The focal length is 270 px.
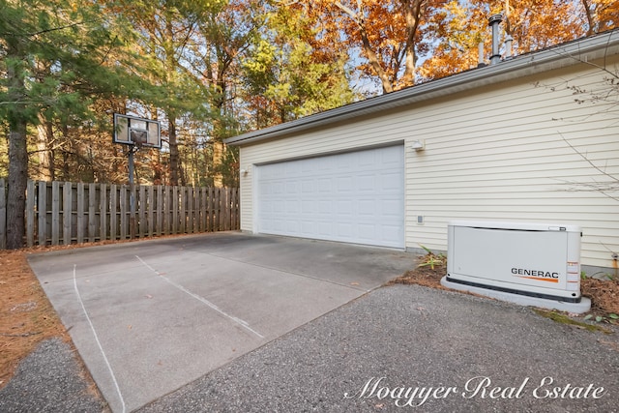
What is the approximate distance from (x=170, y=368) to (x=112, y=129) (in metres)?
6.89

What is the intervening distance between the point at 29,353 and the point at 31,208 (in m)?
5.68

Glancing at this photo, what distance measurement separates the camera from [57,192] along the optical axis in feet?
20.1

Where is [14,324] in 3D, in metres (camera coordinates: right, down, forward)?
(-2.55, 1.02, 2.35)

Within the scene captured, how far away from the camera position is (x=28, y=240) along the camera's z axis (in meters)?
5.82

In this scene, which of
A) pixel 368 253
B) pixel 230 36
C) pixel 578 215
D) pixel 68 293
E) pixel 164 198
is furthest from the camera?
pixel 230 36

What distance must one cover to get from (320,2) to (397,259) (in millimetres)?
10222

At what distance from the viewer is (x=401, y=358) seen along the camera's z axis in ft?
6.11

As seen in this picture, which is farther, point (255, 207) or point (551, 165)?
point (255, 207)

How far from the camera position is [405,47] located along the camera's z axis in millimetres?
11242

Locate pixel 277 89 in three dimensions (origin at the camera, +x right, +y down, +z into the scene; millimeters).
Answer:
(-1282, -4630, 10789)

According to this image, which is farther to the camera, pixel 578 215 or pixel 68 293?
pixel 578 215

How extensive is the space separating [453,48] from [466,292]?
11.5m

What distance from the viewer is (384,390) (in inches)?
61.8

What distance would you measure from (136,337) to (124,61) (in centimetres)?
666

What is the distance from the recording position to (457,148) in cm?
472

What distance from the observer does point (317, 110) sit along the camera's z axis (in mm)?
11250

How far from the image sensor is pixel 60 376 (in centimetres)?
167

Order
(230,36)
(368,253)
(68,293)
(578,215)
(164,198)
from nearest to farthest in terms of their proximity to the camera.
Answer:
(68,293) < (578,215) < (368,253) < (164,198) < (230,36)

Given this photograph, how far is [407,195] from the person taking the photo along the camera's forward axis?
5270mm

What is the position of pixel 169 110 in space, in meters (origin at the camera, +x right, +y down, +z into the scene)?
(-3.71, -2.54, 7.23)

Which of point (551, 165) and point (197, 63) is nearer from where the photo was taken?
point (551, 165)

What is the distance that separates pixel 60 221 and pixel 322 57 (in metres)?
11.0
